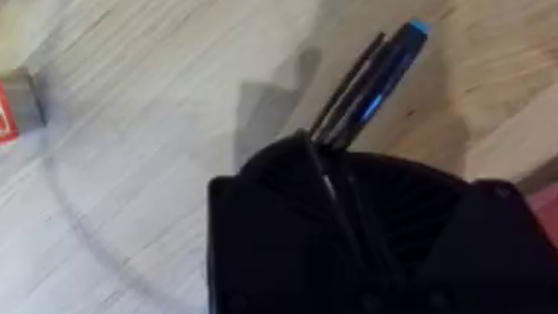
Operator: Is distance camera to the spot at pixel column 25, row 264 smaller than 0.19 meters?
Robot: Nope.
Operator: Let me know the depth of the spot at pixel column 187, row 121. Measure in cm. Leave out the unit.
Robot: 26.7
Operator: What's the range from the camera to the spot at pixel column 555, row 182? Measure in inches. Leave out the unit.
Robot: 10.7
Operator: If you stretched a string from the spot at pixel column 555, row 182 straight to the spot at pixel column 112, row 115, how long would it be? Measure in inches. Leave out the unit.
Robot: 8.5
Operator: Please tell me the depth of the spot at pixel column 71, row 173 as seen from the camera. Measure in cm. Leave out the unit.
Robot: 27.1
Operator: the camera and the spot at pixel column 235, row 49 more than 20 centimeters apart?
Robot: Yep.
